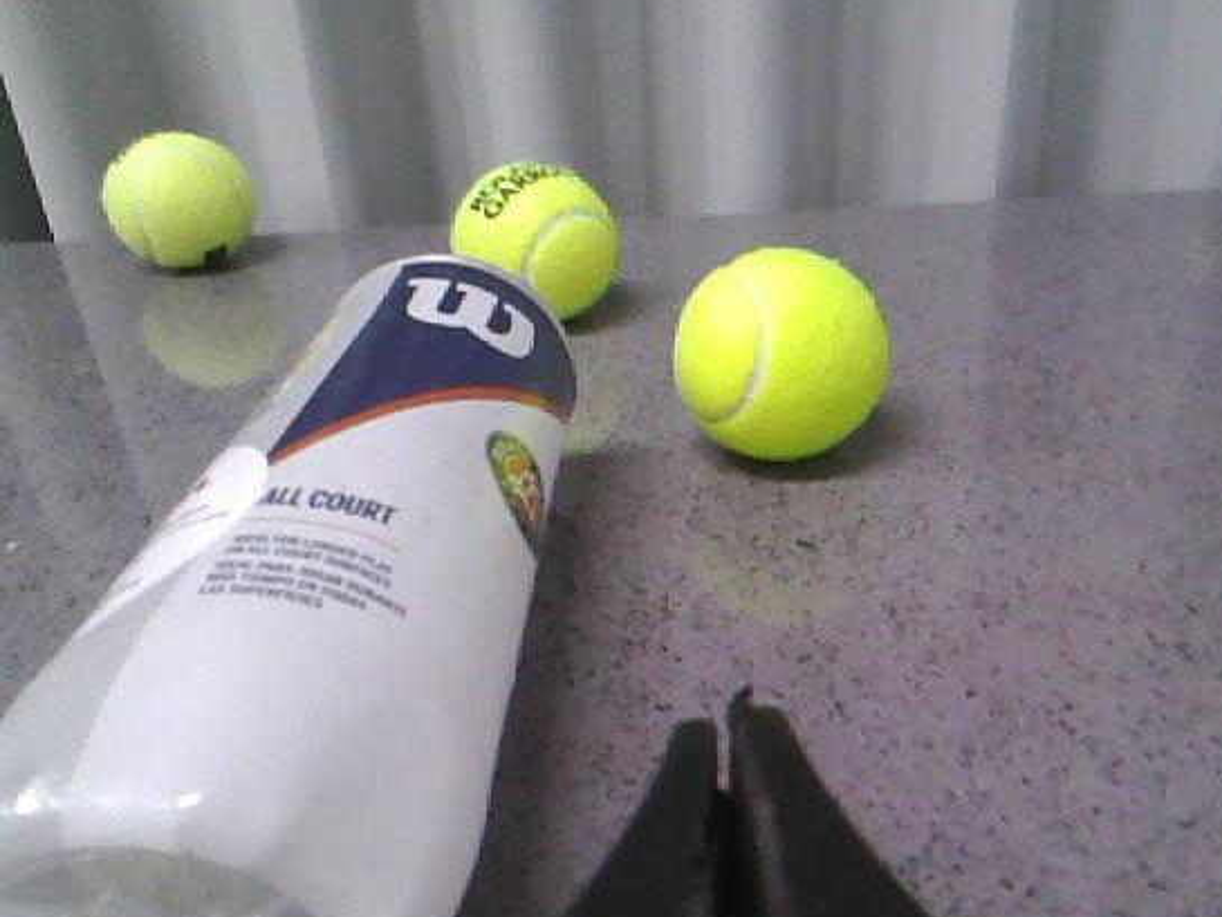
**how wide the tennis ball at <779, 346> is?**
6.4 centimetres

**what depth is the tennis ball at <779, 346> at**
31.0 centimetres

